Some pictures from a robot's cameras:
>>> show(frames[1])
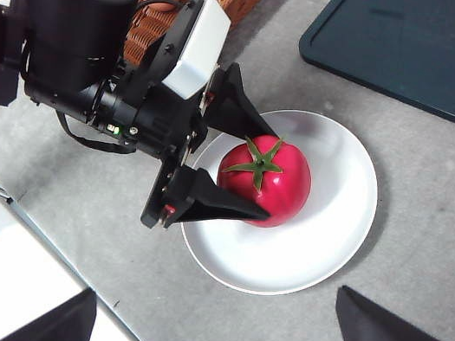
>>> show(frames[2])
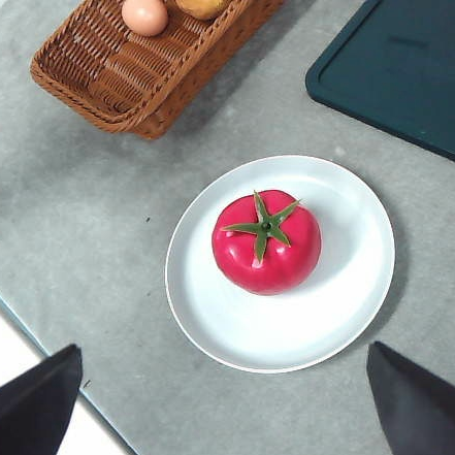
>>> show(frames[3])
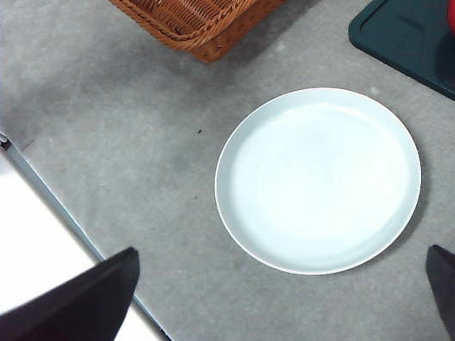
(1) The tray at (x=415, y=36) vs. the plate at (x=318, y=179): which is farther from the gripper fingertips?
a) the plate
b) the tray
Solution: b)
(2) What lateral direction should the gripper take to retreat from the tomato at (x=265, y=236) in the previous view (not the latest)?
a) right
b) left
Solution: b)
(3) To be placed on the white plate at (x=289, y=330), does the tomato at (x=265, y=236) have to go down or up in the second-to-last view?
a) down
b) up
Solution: a)
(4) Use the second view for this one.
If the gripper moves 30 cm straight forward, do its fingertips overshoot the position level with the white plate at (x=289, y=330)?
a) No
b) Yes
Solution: b)
